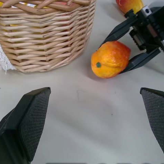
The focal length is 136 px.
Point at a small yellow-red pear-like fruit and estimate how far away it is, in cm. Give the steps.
Pixel: (110, 59)
Opposite edges: (95, 74), (125, 45)
Span in pixels = √((125 - 95)² + (74 - 45)²) = 42 px
Real span ≈ 5.5 cm
Depth = focal length × real span / span in pixels = 136 × 5.5 / 42 = 17.8 cm
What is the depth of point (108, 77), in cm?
18.1
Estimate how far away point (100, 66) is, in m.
0.172
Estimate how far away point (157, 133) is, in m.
0.082
